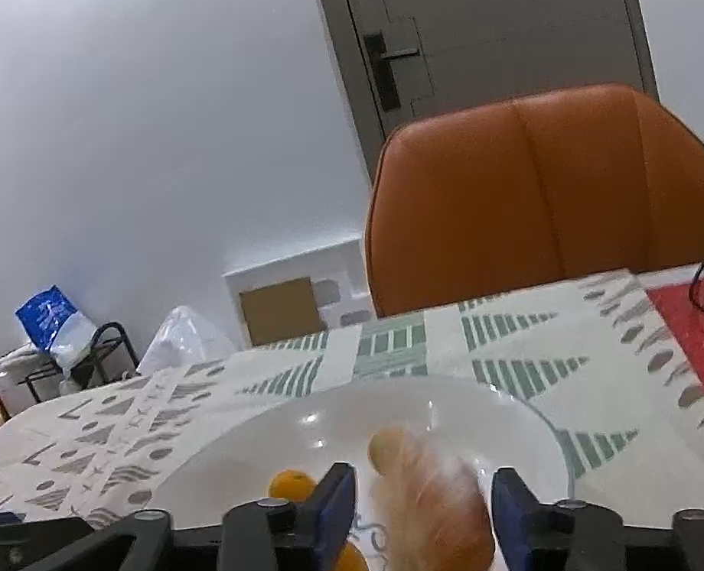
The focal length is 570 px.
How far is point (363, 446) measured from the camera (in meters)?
0.299

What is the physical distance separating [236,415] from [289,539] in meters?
0.333

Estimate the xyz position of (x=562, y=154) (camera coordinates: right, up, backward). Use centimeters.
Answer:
(26.6, 17.4, -69.1)

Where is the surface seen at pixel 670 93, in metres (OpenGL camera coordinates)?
(0.871, 0.565, -1.360)

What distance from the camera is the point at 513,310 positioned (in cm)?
44.4

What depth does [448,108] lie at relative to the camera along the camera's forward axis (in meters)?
1.574

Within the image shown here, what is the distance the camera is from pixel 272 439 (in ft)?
1.014

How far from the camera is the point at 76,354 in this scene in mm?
1806

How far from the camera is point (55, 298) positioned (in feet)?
6.227

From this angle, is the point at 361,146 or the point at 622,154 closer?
the point at 622,154

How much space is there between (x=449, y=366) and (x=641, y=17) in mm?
1516

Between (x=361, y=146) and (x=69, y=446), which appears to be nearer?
(x=69, y=446)

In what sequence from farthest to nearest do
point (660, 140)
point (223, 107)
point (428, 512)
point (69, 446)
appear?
1. point (223, 107)
2. point (660, 140)
3. point (69, 446)
4. point (428, 512)

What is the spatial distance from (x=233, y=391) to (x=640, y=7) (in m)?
1.568

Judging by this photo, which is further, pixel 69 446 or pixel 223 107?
pixel 223 107

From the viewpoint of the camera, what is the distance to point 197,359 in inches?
65.95

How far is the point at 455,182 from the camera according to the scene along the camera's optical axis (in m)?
0.689

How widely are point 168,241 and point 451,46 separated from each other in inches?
42.54

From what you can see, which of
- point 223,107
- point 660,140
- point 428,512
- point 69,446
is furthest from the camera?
point 223,107

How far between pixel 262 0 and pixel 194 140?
481 mm

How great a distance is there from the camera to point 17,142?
5.924 ft

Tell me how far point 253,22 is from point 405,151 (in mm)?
1139

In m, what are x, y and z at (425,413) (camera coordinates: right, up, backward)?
(0.038, -0.066, -0.288)
